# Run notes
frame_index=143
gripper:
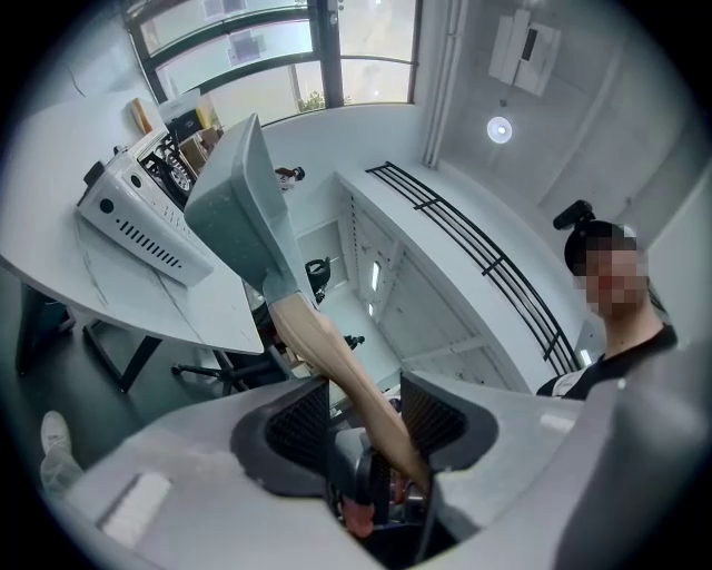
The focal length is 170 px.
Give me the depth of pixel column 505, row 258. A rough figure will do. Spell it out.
two hundred thirteen centimetres

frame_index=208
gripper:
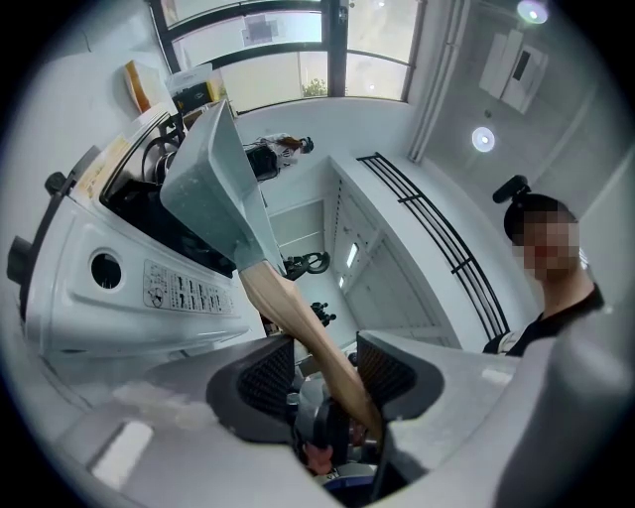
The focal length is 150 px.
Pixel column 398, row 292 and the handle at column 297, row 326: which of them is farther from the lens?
pixel column 398, row 292

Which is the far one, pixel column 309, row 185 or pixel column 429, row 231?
pixel column 309, row 185

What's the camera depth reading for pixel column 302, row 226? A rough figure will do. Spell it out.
four hundred seventy-four centimetres

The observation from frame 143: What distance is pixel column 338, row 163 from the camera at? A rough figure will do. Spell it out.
two hundred ninety centimetres

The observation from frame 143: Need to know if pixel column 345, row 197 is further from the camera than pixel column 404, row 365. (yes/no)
no

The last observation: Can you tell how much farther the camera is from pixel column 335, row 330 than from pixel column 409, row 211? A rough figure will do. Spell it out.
three hundred seventeen centimetres

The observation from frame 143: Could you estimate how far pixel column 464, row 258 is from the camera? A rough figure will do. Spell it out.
two hundred nine centimetres

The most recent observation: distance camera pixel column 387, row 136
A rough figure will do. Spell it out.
two hundred eighty-three centimetres

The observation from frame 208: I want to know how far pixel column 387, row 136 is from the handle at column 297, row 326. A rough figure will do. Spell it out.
four hundred twenty-nine centimetres

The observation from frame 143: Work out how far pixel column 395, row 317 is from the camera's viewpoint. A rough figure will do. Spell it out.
four hundred ninety centimetres

